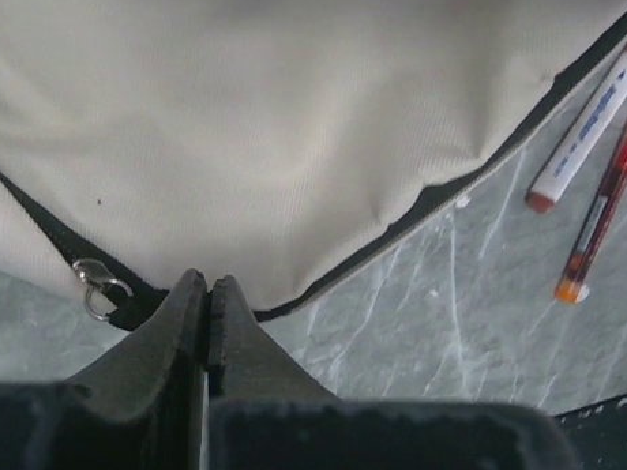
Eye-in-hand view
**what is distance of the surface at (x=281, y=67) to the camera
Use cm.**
20.6 centimeters.

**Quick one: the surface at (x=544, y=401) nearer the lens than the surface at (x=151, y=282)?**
No.

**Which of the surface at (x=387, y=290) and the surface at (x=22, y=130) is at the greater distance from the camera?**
The surface at (x=387, y=290).

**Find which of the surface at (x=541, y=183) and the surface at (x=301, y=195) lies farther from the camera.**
The surface at (x=541, y=183).

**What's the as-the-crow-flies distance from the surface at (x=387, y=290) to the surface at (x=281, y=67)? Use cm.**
12.3 centimeters.

